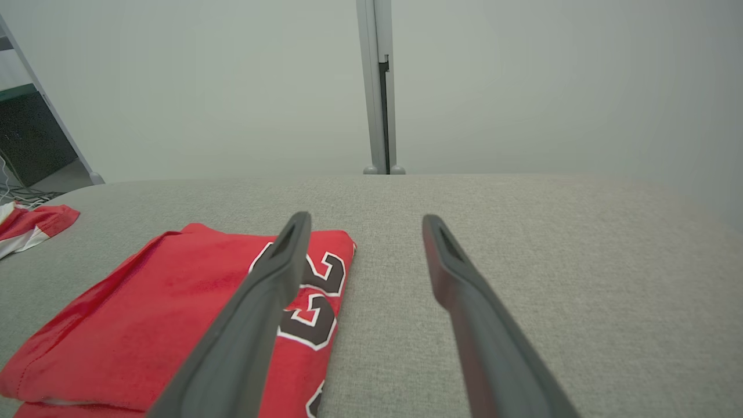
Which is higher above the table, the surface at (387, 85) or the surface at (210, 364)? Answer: surface at (210, 364)
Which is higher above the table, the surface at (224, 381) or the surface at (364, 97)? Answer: surface at (224, 381)
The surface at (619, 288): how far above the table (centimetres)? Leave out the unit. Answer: 0.0
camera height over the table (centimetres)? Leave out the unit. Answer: 19.0
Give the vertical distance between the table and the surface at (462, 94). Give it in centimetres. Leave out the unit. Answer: 5.5
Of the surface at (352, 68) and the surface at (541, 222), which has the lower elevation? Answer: surface at (541, 222)
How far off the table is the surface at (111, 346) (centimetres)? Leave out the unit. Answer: 3.1
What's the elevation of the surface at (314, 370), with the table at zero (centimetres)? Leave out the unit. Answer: 1.6
